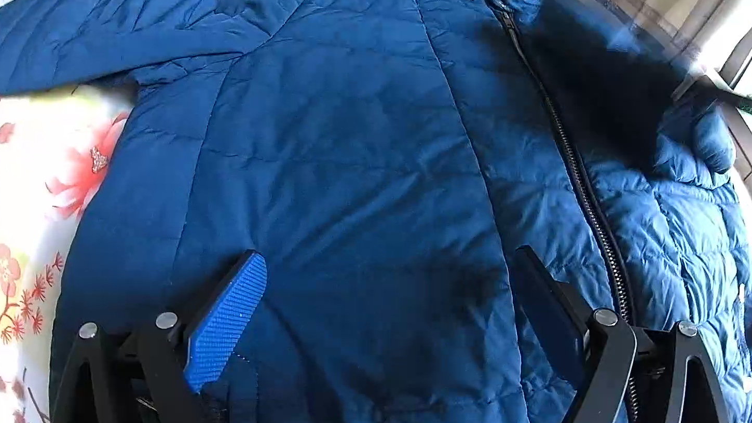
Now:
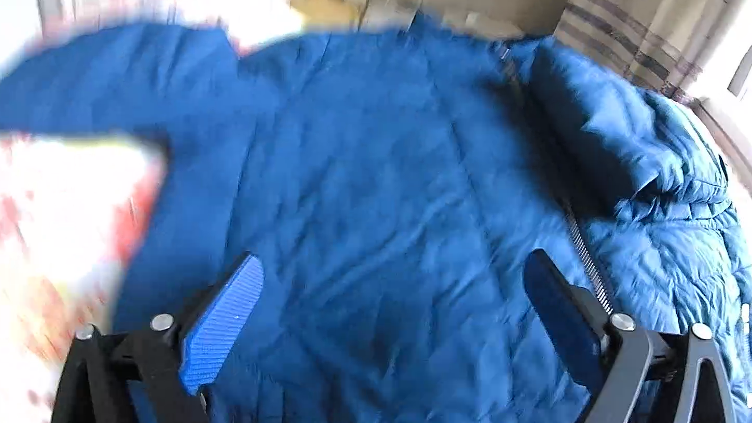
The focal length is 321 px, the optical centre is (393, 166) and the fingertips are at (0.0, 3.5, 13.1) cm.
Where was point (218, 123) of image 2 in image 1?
[190, 68]
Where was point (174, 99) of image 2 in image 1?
[144, 41]
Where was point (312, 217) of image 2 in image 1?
[290, 163]
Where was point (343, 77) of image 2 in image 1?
[330, 19]
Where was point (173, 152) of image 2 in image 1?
[139, 99]
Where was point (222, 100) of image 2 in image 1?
[196, 41]
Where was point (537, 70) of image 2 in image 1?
[543, 19]
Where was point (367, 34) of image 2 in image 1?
out of view
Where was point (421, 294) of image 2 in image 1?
[417, 253]
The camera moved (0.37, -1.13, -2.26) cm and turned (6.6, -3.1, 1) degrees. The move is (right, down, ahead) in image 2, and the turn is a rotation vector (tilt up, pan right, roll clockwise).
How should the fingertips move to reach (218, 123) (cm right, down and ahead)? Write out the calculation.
Same point in image 1: (190, 68)
Lens distortion: too large to triangulate
Estimated depth ≈ 19.1 cm
Right of the camera ≈ -11.7 cm
Down from the camera ≈ -2.8 cm
Offset = (right, down, depth) − fingertips = (-11.7, -2.8, 19.1) − (0.0, 3.5, 13.1) = (-11.7, -6.3, 6.0) cm
Would closing now pinch that exact spot? no
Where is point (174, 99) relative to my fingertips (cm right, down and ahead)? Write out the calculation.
Same point in image 1: (144, 41)
Lens distortion: too large to triangulate
Estimated depth ≈ 18.0 cm
Right of the camera ≈ -15.1 cm
Down from the camera ≈ -4.6 cm
Offset = (right, down, depth) − fingertips = (-15.1, -4.6, 18.0) − (0.0, 3.5, 13.1) = (-15.1, -8.1, 4.9) cm
Would closing now pinch that exact spot? no
